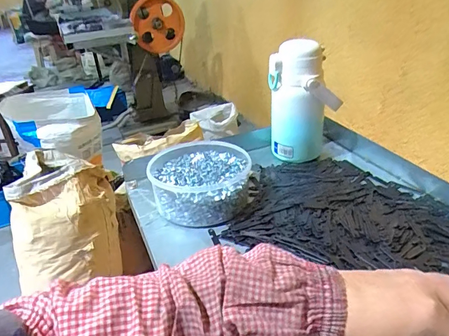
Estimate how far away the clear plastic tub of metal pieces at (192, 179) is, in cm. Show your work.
Edge pixels: (146, 173), (251, 173)
True size ≈ 16.1 cm
Apparent size = 251 - 146 = 105 px
Focal length ≈ 380 px
Depth = focal length × true size / apparent size = 380 × 16.1 / 105 = 58.3 cm
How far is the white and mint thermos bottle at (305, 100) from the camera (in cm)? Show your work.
Edge pixels: (302, 38), (308, 161)
True size ≈ 20.9 cm
Apparent size = √((308 - 302)² + (161 - 38)²) = 123 px
Depth = focal length × true size / apparent size = 380 × 20.9 / 123 = 64.6 cm
